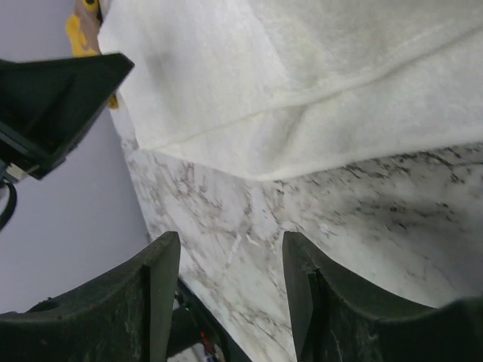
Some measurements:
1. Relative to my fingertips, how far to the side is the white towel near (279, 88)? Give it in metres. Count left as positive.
-0.023
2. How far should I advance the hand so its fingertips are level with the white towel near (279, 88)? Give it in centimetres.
7.0
